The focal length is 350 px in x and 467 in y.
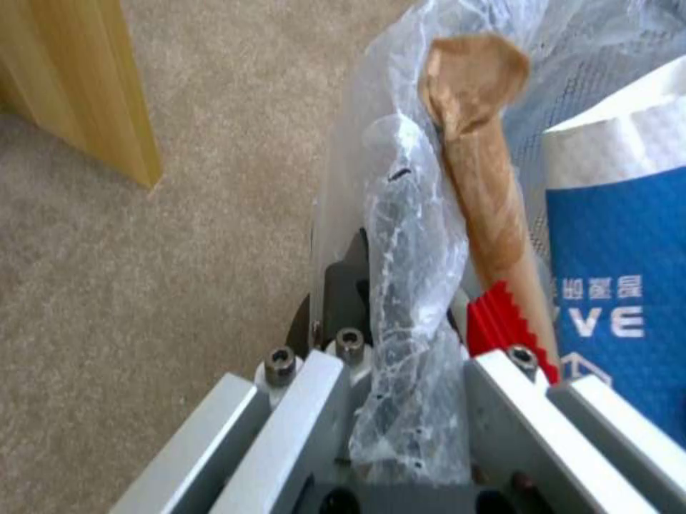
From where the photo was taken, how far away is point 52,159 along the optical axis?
42.4cm

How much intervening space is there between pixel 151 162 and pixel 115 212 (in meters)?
0.060

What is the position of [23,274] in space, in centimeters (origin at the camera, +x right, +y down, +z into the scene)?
(-32.4, 1.4, 36.0)

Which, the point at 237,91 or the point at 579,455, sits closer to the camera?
the point at 579,455

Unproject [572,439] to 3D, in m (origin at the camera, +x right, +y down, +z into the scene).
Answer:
(0.044, 0.026, 0.066)

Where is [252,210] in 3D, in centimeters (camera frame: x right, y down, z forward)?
(-11.2, -4.3, 44.7)

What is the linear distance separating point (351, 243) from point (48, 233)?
414 millimetres

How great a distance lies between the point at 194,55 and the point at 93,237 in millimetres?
276

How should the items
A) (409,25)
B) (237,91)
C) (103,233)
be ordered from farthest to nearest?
1. (237,91)
2. (103,233)
3. (409,25)

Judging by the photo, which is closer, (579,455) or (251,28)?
(579,455)

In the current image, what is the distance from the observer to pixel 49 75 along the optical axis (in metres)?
0.372

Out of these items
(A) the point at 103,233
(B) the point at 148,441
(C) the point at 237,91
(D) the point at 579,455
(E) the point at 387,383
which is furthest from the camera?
(C) the point at 237,91

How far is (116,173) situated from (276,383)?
1.440 ft

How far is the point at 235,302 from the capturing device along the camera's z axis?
0.390m

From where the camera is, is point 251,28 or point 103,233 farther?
point 251,28

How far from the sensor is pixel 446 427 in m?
0.089

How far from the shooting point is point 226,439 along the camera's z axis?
0.073 metres

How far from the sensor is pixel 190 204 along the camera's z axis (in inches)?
17.06

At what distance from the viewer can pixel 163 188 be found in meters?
0.435

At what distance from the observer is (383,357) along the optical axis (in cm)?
8.9

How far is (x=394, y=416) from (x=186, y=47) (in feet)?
1.977

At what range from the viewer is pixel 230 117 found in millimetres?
509

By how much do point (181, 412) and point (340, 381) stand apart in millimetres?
301
